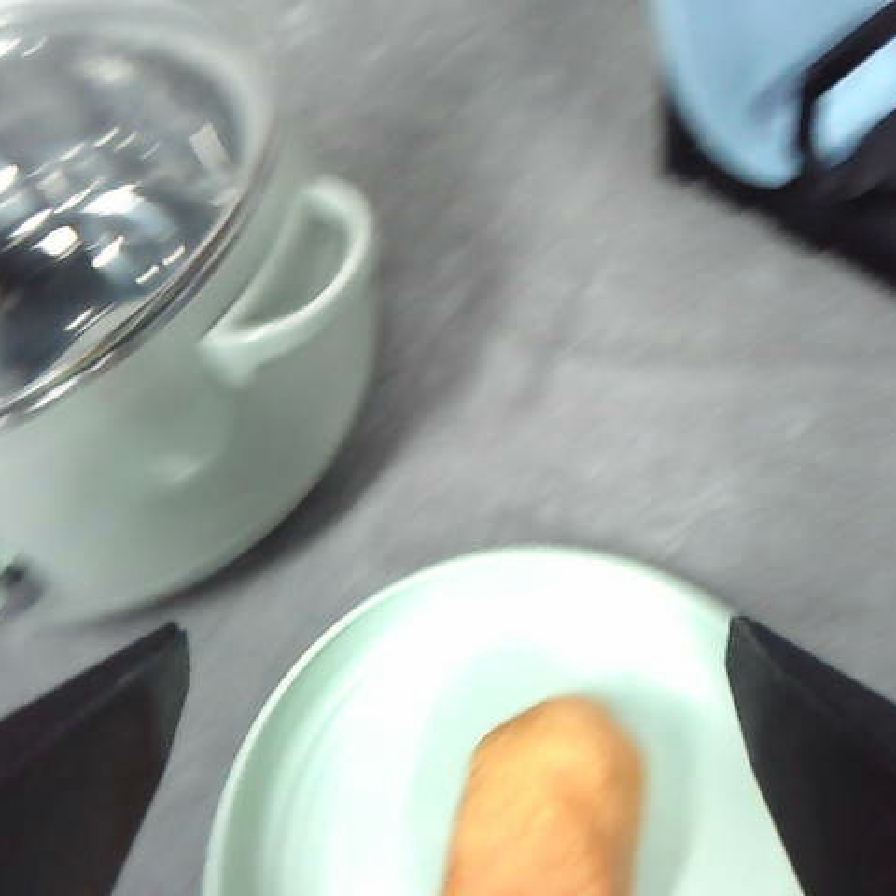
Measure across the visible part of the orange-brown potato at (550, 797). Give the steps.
Real span: about 5.1 cm
Edge pixels: (463, 797), (641, 797)
Apparent span = 641 - 463 = 178 px
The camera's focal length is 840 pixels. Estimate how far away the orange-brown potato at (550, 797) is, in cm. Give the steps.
Distance = focal length * real span / apparent span = 840 * 5.1 / 178 = 24.1 cm
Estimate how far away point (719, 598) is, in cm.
31.0
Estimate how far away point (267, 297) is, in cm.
27.3
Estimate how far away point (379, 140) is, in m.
0.48
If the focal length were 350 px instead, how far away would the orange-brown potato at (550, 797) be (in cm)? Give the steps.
Distance = focal length * real span / apparent span = 350 * 5.1 / 178 = 10.0 cm
